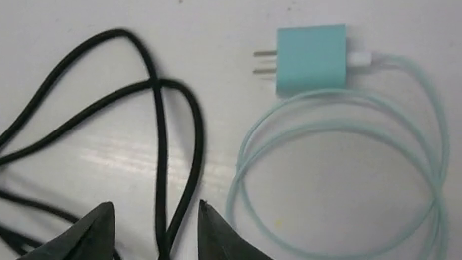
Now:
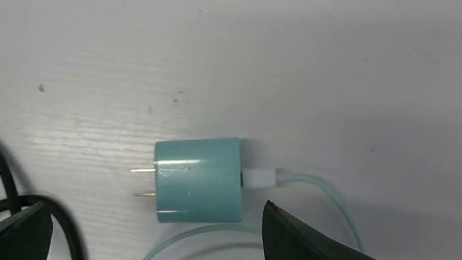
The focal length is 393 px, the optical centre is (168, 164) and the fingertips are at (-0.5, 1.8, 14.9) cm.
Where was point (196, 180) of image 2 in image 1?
[308, 59]
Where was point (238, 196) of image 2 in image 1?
[342, 71]
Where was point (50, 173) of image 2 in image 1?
[183, 62]
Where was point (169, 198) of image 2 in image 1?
[286, 72]
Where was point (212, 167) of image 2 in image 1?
[322, 49]
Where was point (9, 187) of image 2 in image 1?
[151, 71]
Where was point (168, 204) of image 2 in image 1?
[285, 77]
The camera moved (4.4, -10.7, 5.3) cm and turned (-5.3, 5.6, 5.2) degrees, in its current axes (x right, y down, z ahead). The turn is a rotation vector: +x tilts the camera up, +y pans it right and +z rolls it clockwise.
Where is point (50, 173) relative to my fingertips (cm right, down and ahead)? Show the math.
Same point in image 1: (183, 62)
Lens distortion: small
With the camera's turn undone = (183, 62) rotated by (5.3, -5.6, -5.2) degrees = (133, 23)
Disparity in y = 23 − 173 = -150 px
Pixels from centre = 23 − 164 = -141 px
Depth = (focal length × move down − pixels from centre × move ahead) / disparity = (393 × (-10.7) − (-141) × 5.3) / (-150) = (-4205.1 − (-747.3)) / (-150) = -3457.8 / (-150) = 23.1 cm
Right of the camera = (x − centre x) × depth / focal length = (50 − 168) × 23.1 / 393 = -6.9 cm
Down from the camera = (y − centre y) × depth / focal length = (173 − 164) × 23.1 / 393 = 0.5 cm
From the fingertips = (right, down, depth) − fingertips = (-6.9, 0.5, 23.1) − (-0.5, 1.8, 14.9) = (-6.4, -1.3, 8.2) cm
If I closed now, would that point be between the fingertips? no
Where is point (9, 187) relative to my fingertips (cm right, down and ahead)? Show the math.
Same point in image 1: (151, 71)
Lens distortion: small
With the camera's turn undone = (151, 71) rotated by (5.3, -5.6, -5.2) degrees = (101, 34)
Disparity in y = 34 − 187 = -153 px
Pixels from centre = 34 − 164 = -130 px
Depth = (focal length × move down − pixels from centre × move ahead) / disparity = (393 × (-10.7) − (-130) × 5.3) / (-153) = (-4205.1 − (-689)) / (-153) = -3516.1 / (-153) = 23.0 cm
Right of the camera = (x − centre x) × depth / focal length = (9 − 168) × 23.0 / 393 = -9.3 cm
Down from the camera = (y − centre y) × depth / focal length = (187 − 164) × 23.0 / 393 = 1.3 cm
From the fingertips = (right, down, depth) − fingertips = (-9.3, 1.3, 23.0) − (-0.5, 1.8, 14.9) = (-8.8, -0.5, 8.1) cm
If I closed now, would that point be between the fingertips? no
